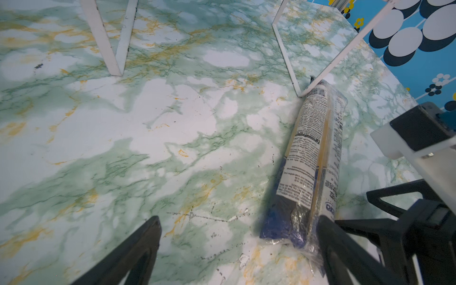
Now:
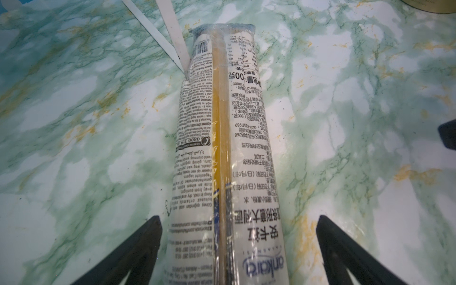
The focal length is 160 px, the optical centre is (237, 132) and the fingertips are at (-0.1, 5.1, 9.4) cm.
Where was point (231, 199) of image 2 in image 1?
[325, 174]
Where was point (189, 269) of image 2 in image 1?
[301, 188]
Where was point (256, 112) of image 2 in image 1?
[340, 145]
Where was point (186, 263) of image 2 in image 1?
[300, 186]
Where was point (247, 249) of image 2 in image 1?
[328, 198]
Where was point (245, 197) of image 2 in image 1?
[331, 178]
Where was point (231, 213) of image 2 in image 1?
[324, 180]
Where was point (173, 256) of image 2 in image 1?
[292, 179]
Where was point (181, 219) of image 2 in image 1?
[300, 166]
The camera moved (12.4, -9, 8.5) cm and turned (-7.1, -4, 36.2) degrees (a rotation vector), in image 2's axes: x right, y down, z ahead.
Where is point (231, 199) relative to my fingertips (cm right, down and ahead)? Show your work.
In image 1: (325, 174)
Lens distortion: small
With the camera's turn undone = (325, 174) rotated by (7.1, 4, -36.2) degrees = (341, 91)
Parallax in x = 341 - 231 = 110 px
Pixels from centre = 341 - 237 = 104 px
Depth = (focal length · move right - pixels from centre · move ahead) / parallax = (160 · 12.4 - 104 · 8.5) / 110 = (1984 - 884) / 110 = 1100 / 110 = 10.0 cm
Right of the camera ≈ -0.4 cm
Down from the camera ≈ 3.9 cm
From the fingertips = (right, down, depth) - fingertips = (-0.4, 3.9, 10.0) - (-0.1, 5.1, 9.4) = (-0.3, -1.2, 0.6) cm
Would the fingertips close on that exact spot? maybe
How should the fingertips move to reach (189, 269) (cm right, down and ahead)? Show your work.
In image 1: (301, 188)
Lens distortion: small
With the camera's turn undone = (301, 188) rotated by (7.1, 4, -36.2) degrees = (328, 117)
Parallax in y = 117 - 269 = -152 px
Pixels from centre = 117 - 132 = -15 px
Depth = (focal length · move down - pixels from centre · move ahead) / parallax = (160 · (-9) - (-15) · 8.5) / (-152) = (-1440 - (-127.5)) / (-152) = -1312.5 / (-152) = 8.6 cm
Right of the camera ≈ -2.7 cm
Down from the camera ≈ 6.9 cm
From the fingertips = (right, down, depth) - fingertips = (-2.7, 6.9, 8.6) - (-0.1, 5.1, 9.4) = (-2.6, 1.8, -0.8) cm
Would the fingertips close on that exact spot? maybe
